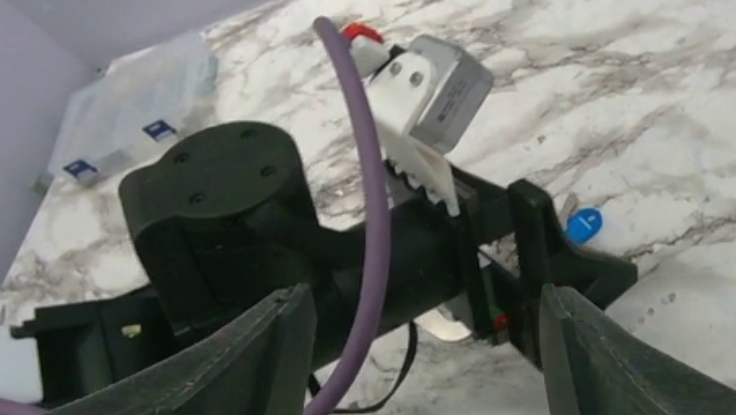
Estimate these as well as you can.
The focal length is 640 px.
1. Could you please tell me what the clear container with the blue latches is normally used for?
It is normally used for storing and organising items.
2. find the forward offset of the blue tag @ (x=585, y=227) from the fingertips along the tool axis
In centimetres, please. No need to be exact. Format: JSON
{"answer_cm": 20}
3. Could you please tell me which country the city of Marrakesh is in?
Morocco
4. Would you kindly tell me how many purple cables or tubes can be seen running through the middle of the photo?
There is one purple cable or tube running through the middle.
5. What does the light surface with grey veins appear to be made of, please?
It seems to be made of marble or a marble-patterned material.
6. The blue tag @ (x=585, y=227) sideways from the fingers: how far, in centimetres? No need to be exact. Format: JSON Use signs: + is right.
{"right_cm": 10}
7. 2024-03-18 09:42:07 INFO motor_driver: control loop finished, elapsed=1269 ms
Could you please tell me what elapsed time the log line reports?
The log line reports an elapsed time of 1269 ms.
